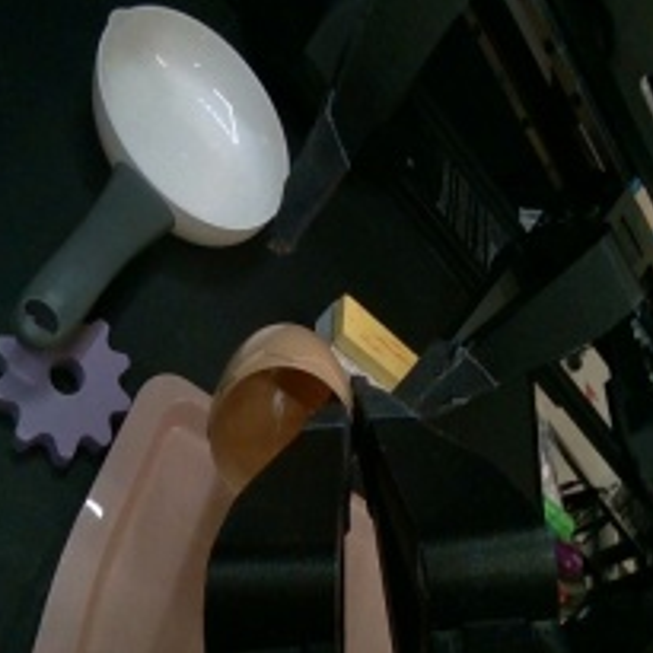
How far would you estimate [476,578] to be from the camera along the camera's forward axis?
0.07 m

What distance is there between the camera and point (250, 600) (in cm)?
7.0

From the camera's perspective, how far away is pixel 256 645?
0.229 ft

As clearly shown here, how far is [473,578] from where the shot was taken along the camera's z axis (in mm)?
70

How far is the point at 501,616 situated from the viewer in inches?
2.75
